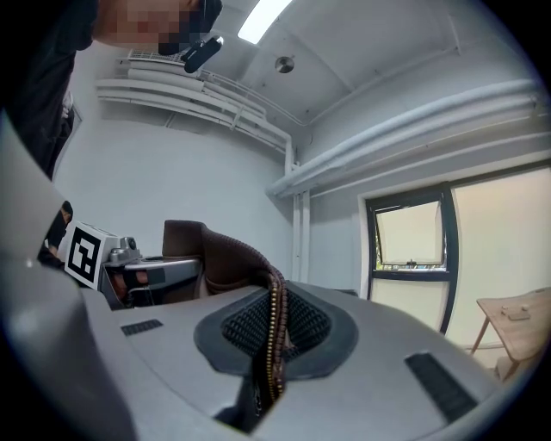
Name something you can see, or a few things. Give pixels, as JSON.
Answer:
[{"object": "zipper", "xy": [274, 336]}]

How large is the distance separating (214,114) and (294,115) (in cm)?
117.3

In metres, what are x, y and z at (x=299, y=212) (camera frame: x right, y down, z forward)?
(0.308, -0.096, 1.793)

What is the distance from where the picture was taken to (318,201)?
5.887ft

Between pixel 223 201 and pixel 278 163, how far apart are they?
1.217m

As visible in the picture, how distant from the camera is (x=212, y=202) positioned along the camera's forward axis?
1.499 meters

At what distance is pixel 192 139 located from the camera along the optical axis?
1.409m

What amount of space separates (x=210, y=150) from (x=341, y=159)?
161.4 cm

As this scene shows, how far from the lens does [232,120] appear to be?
140.5 cm

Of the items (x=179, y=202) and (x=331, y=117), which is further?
(x=331, y=117)

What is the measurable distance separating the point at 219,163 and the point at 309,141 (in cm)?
140.6

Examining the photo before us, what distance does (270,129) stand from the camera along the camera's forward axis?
1.582 meters

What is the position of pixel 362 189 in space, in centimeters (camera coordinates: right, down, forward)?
(94.3, -33.5, 128.2)

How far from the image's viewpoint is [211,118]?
1.315 meters

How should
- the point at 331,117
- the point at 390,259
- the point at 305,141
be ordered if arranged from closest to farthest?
the point at 390,259 → the point at 331,117 → the point at 305,141

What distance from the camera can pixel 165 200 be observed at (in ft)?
3.919

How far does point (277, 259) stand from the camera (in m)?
1.928

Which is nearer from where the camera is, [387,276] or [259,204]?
[387,276]
